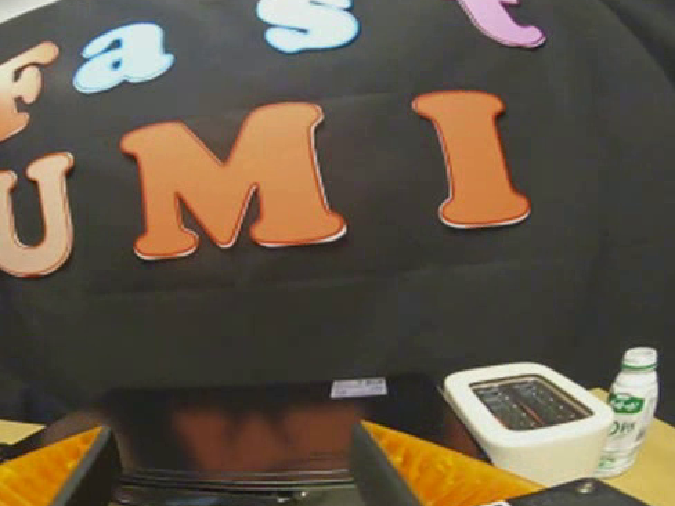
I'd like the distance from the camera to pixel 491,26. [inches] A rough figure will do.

In camera coordinates, pixel 491,26 has a depth of 30 inches.

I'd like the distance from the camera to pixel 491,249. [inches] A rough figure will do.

In camera coordinates, pixel 491,249 has a depth of 30 inches.

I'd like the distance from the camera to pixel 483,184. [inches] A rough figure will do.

In camera coordinates, pixel 483,184 has a depth of 30 inches.

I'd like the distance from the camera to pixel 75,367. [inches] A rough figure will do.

In camera coordinates, pixel 75,367 has a depth of 32 inches.

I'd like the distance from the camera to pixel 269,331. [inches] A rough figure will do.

In camera coordinates, pixel 269,331 has a depth of 31 inches.

